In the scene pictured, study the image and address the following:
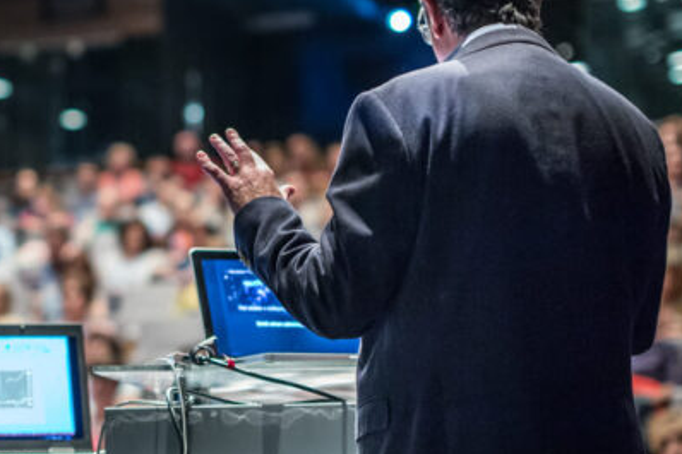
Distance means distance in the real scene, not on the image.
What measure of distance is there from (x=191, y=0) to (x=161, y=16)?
334mm

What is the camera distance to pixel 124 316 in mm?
8010

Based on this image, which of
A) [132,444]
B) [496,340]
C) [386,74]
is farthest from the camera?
[386,74]

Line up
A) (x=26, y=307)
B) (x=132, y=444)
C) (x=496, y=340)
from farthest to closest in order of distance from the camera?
1. (x=26, y=307)
2. (x=132, y=444)
3. (x=496, y=340)

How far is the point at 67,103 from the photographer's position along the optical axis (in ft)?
40.4

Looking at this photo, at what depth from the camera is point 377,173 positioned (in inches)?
68.3

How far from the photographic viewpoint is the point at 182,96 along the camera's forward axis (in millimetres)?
12220

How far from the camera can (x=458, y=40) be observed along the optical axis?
190cm

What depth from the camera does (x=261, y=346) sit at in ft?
8.25

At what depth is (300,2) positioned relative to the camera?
12634mm

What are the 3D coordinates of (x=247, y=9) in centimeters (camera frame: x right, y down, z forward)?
(-75, -175, 1267)

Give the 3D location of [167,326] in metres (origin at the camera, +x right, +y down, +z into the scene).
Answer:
(-0.78, 0.45, 7.12)

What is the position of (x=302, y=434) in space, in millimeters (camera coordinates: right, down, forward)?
(-55, 297, 2270)

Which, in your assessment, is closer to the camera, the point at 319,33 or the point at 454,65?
the point at 454,65

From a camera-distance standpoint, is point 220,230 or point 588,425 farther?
point 220,230

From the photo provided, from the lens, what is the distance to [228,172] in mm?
2011

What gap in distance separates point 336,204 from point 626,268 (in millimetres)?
332

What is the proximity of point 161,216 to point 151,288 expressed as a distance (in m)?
1.17

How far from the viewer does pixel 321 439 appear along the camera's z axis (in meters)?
2.27

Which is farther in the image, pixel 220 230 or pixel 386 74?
pixel 386 74

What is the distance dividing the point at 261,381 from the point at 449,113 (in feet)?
2.47

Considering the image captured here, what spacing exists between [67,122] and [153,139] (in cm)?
71

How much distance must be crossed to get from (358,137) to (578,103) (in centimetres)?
25
